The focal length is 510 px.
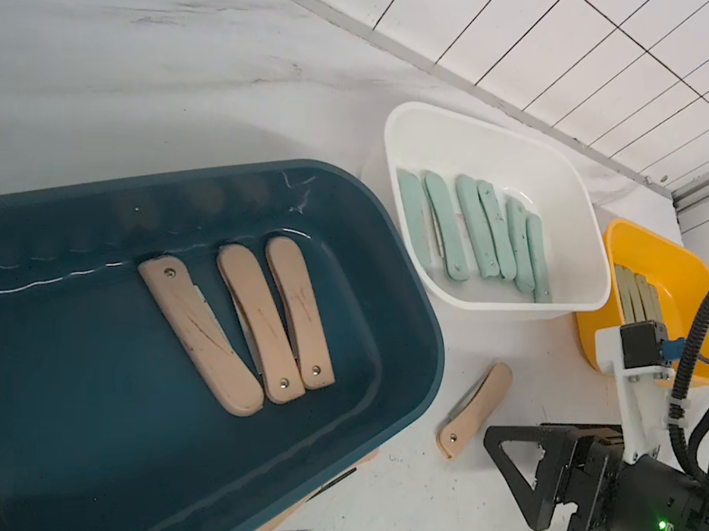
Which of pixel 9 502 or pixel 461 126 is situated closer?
pixel 9 502

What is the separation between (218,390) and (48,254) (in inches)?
4.03

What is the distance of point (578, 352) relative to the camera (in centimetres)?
50.0

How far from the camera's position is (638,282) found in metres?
0.580

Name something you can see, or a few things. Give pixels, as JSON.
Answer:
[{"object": "white box", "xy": [478, 129]}]

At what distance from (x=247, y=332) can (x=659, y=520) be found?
273 mm

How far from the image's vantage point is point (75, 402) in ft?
0.947

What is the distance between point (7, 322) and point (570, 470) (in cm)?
31.6

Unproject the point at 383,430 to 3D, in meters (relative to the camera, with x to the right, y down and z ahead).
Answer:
(0.018, 0.088, 0.287)

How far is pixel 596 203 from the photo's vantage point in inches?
24.40

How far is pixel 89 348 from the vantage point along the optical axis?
11.83 inches

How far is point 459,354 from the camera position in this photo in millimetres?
419

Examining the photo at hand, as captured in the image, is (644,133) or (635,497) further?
(644,133)

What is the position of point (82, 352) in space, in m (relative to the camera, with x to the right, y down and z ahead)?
(-0.132, 0.043, 0.298)

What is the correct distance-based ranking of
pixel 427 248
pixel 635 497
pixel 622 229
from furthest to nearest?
pixel 622 229 → pixel 427 248 → pixel 635 497

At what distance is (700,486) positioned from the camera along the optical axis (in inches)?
10.37

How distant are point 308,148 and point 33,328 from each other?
21.1 cm

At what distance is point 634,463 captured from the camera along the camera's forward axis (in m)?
0.297
